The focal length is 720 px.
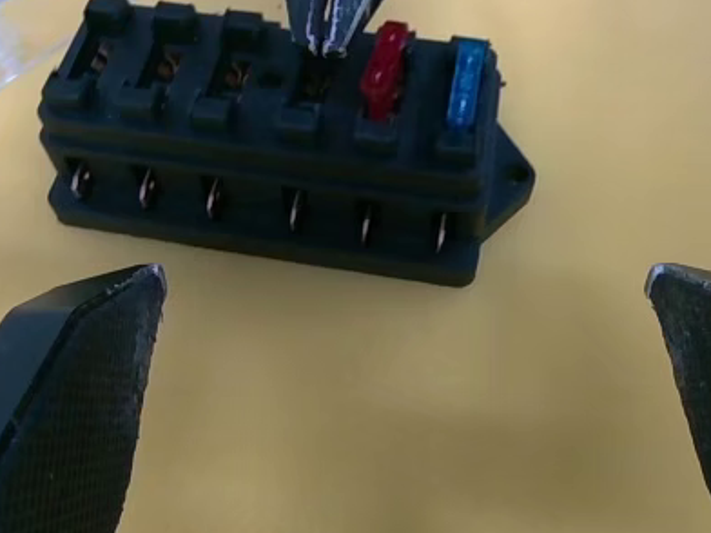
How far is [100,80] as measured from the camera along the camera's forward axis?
13.9 cm

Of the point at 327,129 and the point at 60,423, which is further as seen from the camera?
the point at 327,129

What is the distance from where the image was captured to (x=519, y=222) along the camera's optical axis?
0.153m

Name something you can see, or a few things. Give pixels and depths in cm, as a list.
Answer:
- red fuse [383, 67]: 13.1 cm
- blue fuse [468, 80]: 13.1 cm

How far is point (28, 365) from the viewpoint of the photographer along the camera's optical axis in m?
0.065

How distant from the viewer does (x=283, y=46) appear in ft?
0.459

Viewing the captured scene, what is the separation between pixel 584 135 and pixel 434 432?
0.257 ft

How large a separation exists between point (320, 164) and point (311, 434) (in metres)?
0.049

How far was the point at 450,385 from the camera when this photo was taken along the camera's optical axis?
13.4 cm

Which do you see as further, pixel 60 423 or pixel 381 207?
pixel 381 207

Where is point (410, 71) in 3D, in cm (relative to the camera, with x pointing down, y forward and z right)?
(-3.8, 13.7, 1.1)

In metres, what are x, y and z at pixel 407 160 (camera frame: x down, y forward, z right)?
(-0.019, 0.130, 0.009)

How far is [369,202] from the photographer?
13.8cm

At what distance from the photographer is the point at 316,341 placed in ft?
0.460

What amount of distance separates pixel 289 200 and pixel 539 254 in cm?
5.3

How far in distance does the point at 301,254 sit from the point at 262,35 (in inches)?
1.75

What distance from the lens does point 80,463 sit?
71 mm
